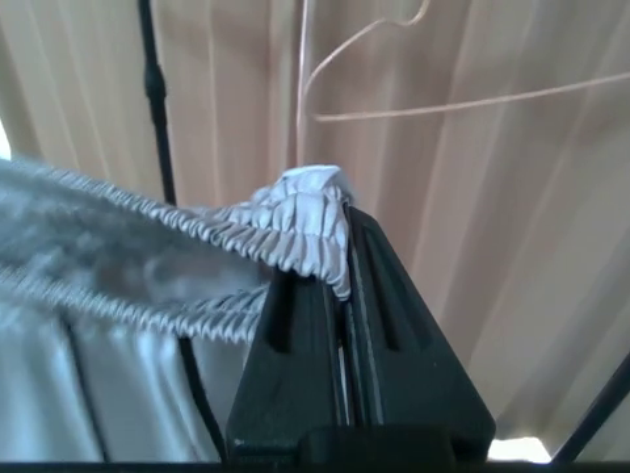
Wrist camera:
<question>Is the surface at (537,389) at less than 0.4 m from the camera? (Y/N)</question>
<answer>N</answer>
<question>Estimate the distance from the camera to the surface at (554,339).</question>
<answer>approx. 0.853 m</answer>
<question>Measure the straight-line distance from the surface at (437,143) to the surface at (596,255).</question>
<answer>approx. 0.333 m</answer>
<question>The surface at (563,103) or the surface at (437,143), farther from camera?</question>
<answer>the surface at (437,143)</answer>
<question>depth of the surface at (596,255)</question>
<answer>approx. 0.733 m</answer>
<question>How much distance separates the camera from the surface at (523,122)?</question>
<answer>approx. 0.672 m</answer>
